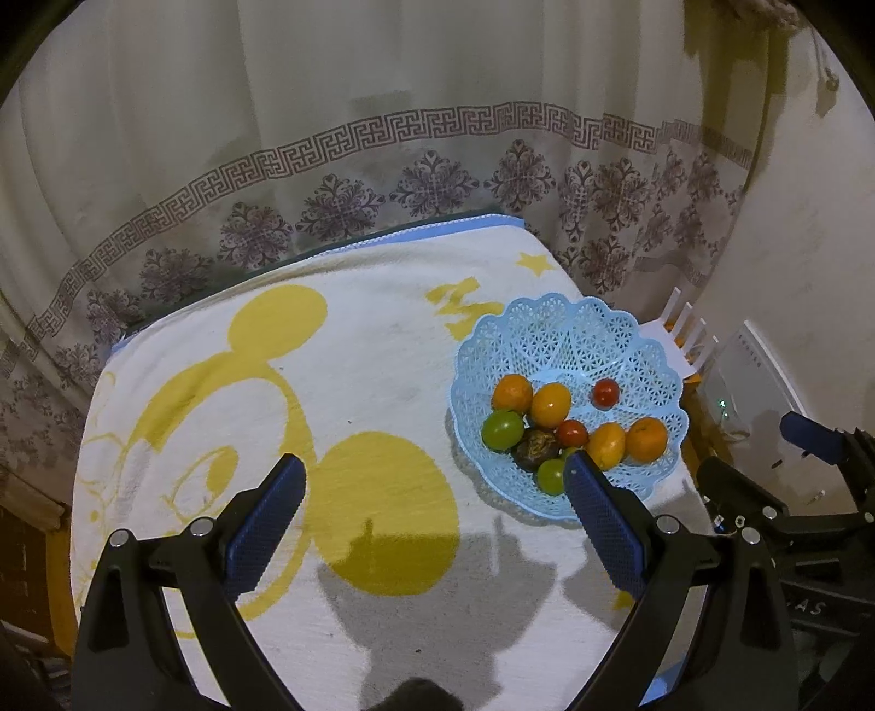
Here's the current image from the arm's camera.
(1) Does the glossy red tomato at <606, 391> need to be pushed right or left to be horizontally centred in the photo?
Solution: left
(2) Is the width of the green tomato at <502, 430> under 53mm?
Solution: yes
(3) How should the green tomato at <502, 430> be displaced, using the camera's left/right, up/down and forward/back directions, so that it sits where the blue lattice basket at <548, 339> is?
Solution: right: 62mm / up: 77mm / forward: 73mm
